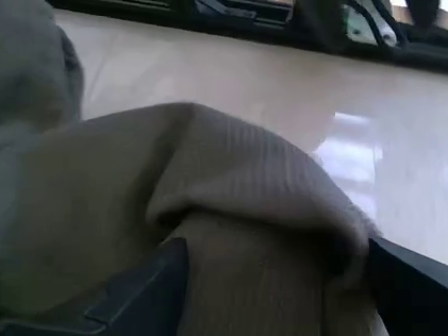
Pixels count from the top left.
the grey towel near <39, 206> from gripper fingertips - 10 centimetres
